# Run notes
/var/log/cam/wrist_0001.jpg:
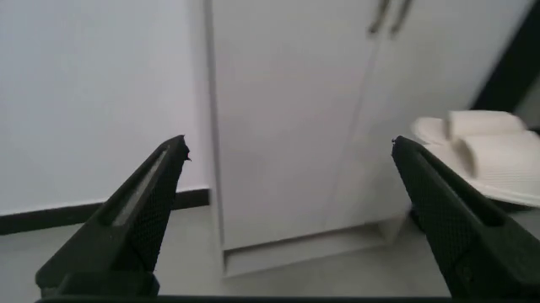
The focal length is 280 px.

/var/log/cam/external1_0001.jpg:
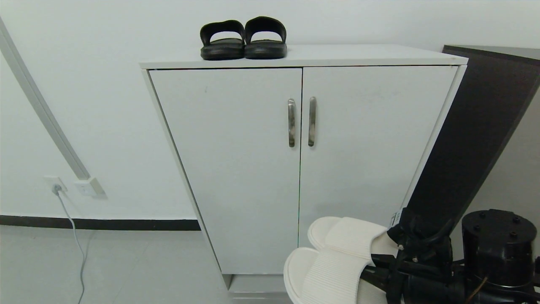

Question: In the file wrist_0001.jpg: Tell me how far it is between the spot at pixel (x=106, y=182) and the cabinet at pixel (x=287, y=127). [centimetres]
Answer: 47.5

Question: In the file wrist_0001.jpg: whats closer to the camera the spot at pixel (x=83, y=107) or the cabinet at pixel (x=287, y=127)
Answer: cabinet at pixel (x=287, y=127)

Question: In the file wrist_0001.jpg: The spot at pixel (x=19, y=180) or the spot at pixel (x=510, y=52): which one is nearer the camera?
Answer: spot at pixel (x=510, y=52)

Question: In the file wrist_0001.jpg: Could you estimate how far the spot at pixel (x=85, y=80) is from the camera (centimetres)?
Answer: 48.7

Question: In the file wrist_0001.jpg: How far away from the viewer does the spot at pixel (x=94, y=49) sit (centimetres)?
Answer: 46.3

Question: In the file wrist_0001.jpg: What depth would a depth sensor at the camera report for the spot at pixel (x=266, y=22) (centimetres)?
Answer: 28.7

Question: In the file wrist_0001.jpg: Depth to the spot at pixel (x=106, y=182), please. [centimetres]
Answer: 62.3

